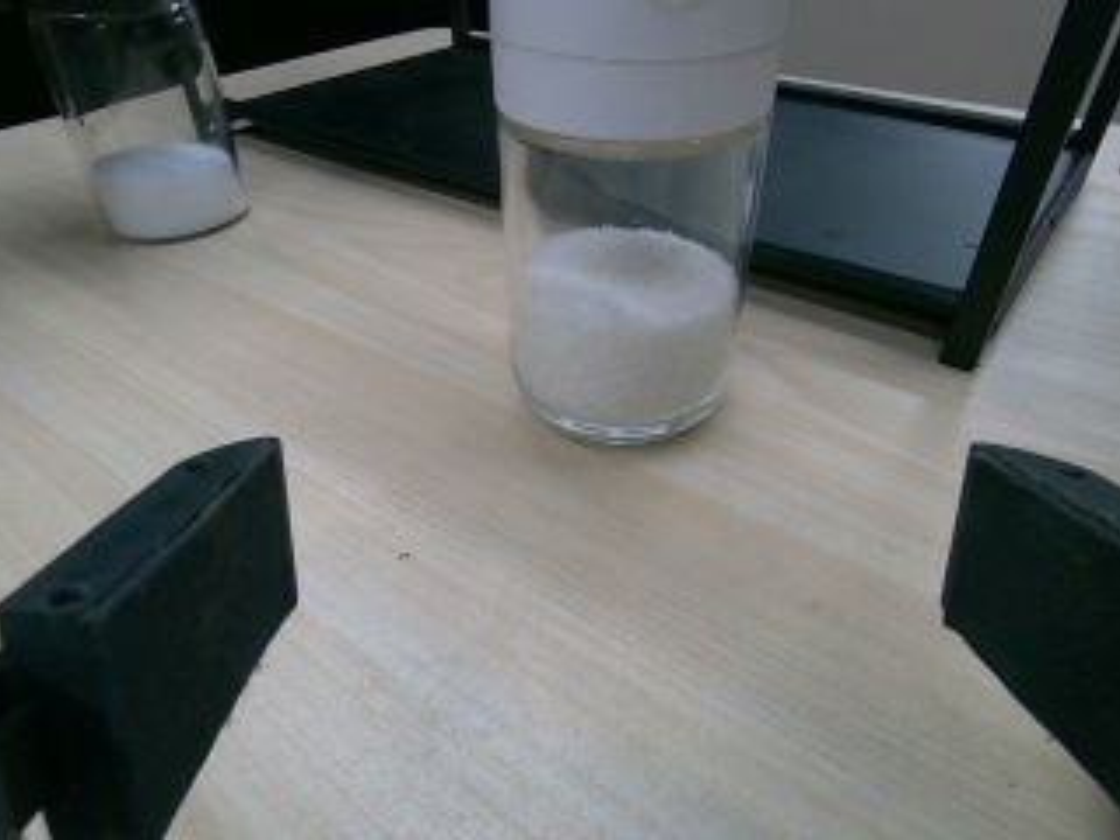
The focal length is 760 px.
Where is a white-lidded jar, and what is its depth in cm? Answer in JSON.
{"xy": [635, 78], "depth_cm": 13.8}
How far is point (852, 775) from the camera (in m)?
0.130
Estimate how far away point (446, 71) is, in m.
0.481
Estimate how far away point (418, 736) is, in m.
0.137
